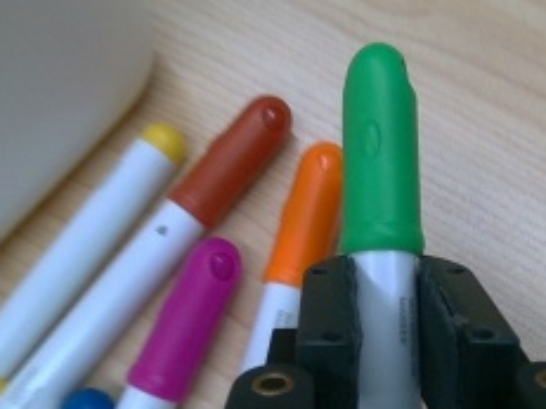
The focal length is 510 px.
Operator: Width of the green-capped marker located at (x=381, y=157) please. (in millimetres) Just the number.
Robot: 15
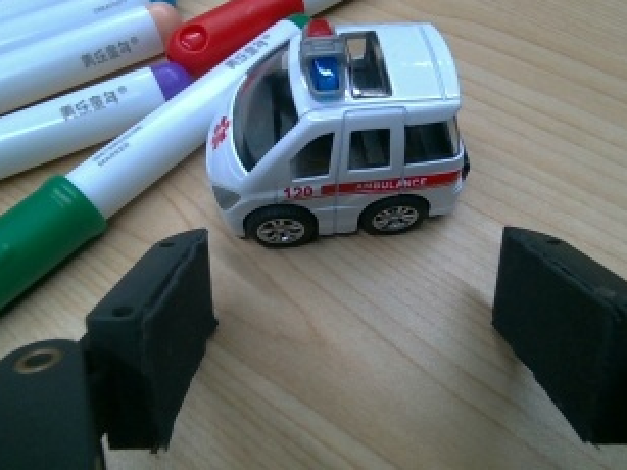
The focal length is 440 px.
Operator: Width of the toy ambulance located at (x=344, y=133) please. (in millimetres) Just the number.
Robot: 58
